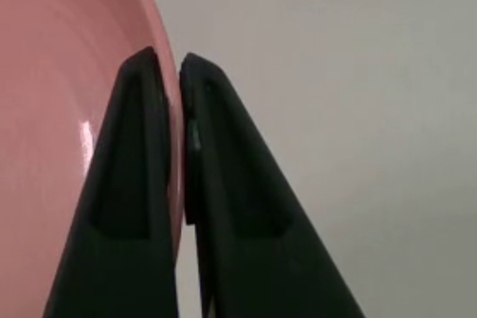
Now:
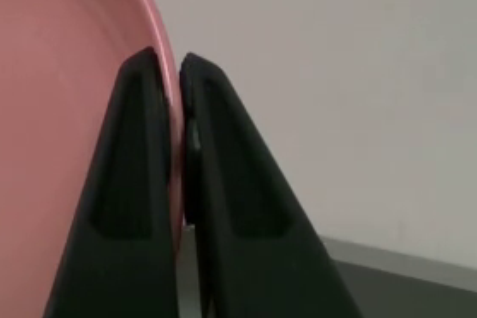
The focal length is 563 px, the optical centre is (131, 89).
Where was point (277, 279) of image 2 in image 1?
on the gripper
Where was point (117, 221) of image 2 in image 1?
on the gripper
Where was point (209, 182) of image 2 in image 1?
on the gripper
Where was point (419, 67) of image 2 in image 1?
[404, 162]
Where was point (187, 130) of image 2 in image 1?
on the gripper
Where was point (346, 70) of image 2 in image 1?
[324, 179]
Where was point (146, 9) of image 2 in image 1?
moved
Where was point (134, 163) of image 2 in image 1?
on the gripper
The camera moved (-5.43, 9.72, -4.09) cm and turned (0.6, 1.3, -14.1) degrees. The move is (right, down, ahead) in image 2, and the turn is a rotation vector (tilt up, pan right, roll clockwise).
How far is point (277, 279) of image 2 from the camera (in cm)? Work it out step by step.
Match in image 1: it moves with the camera, so can't triangulate
Depth by eye ≈ 7.3 cm
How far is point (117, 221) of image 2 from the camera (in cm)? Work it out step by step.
Match in image 1: it moves with the camera, so can't triangulate
Depth by eye ≈ 8.2 cm
